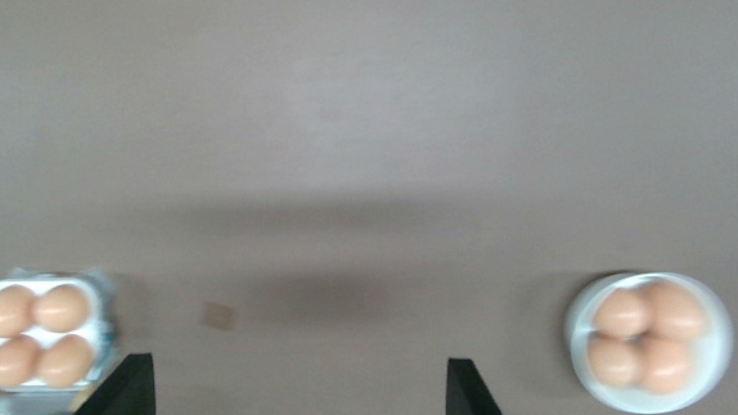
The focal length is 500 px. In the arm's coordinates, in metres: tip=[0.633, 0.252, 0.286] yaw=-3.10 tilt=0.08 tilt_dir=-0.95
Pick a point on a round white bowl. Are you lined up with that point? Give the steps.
Round white bowl: at (592, 312)
Spot straight below the gripper: (336, 236)
Error right in the image: about 0.214 m
Error up in the image: about -0.061 m
Image right, in the arm's axes = (cos(yaw), sin(yaw)) = (cos(-3.10), sin(-3.10)) = (-0.999, -0.042)
Image up, in the arm's axes = (-sin(yaw), cos(yaw)) = (0.042, -0.999)
Move = error right * image right + error up * image up = 0.214 * (-0.999, -0.042) + (-0.061) * (0.042, -0.999) = (-0.216, 0.052) m
New position = tip + move = (0.633, 0.252) + (-0.216, 0.052) = (0.417, 0.304) m
Distance to move = sqrt((-0.216)^2 + 0.052^2) = 0.222 m
Lined up (within 0.02 m)? 0.222 >= 0.02, so no
